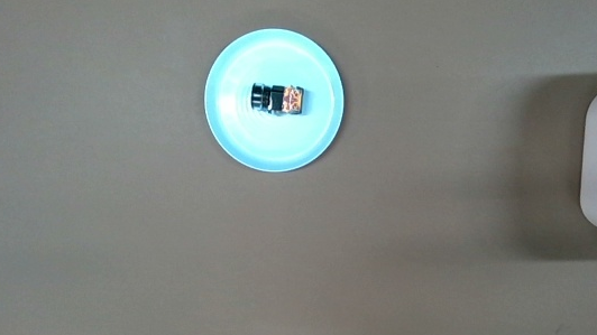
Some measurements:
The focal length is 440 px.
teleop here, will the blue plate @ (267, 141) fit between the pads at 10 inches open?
Yep.
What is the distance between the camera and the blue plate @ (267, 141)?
597 millimeters.
